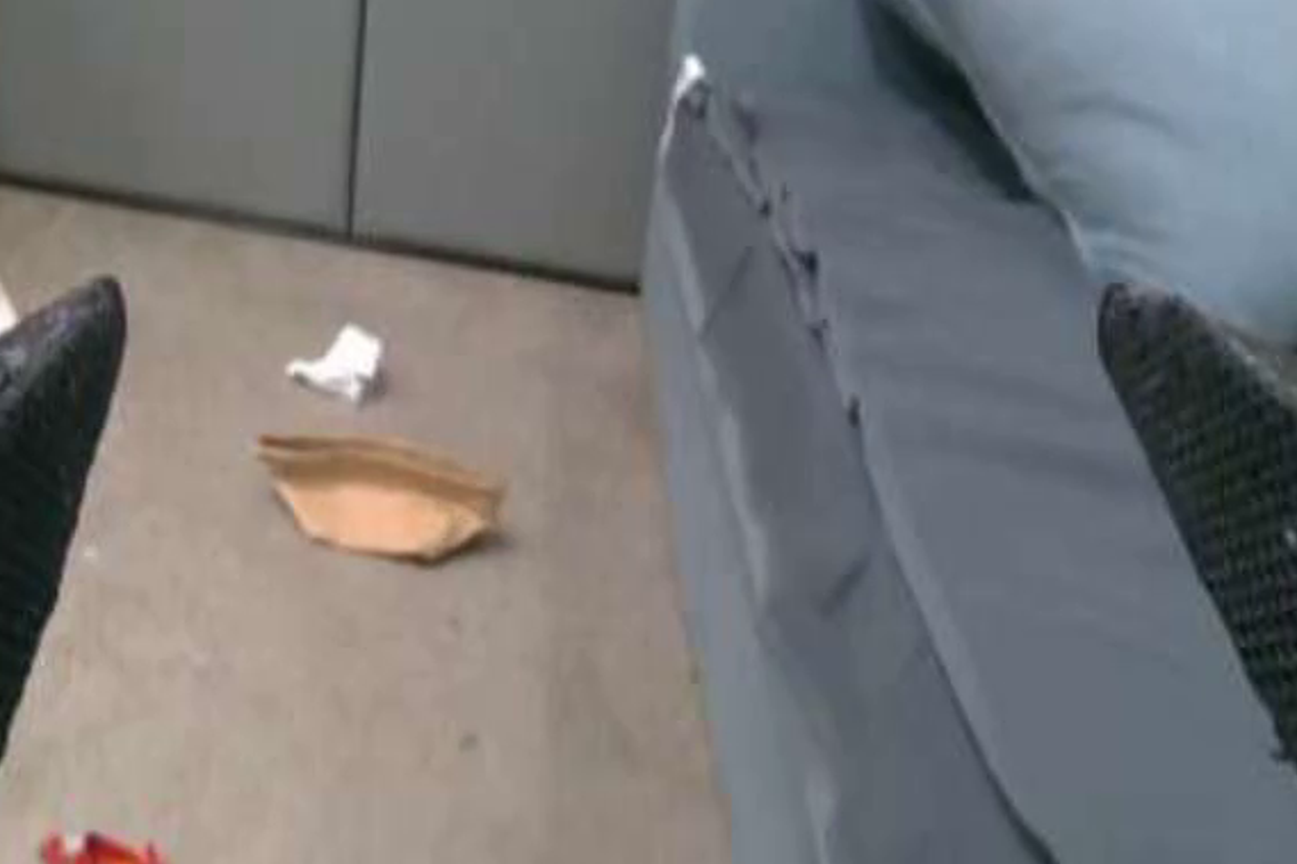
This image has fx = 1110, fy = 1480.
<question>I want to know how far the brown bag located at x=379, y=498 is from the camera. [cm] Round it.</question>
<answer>97</answer>
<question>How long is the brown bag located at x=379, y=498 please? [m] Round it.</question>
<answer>0.20</answer>
